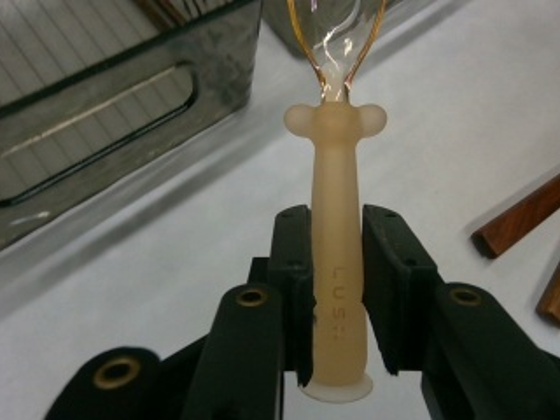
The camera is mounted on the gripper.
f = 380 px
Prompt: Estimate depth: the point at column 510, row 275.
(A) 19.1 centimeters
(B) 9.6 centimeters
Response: (A) 19.1 centimeters

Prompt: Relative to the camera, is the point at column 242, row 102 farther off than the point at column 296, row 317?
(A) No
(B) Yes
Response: (B) Yes

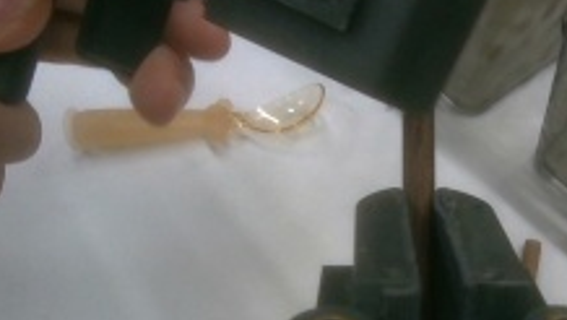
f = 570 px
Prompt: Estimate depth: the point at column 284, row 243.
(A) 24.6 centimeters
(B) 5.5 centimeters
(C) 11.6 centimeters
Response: (A) 24.6 centimeters

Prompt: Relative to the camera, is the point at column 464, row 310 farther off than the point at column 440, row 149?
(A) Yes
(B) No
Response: (B) No

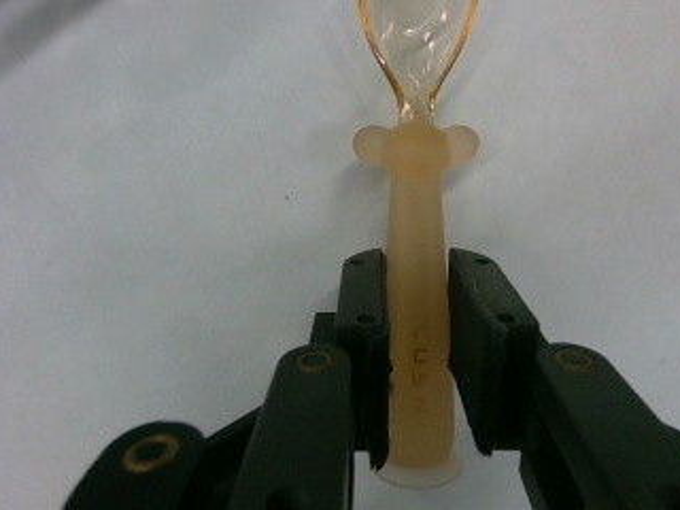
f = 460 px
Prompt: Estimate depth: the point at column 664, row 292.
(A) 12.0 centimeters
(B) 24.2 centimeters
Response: (A) 12.0 centimeters

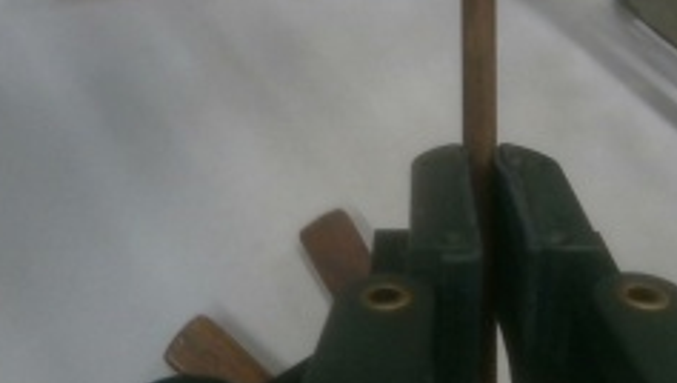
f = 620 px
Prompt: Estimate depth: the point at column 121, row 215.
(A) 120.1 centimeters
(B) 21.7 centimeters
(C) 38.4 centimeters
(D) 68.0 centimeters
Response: (B) 21.7 centimeters

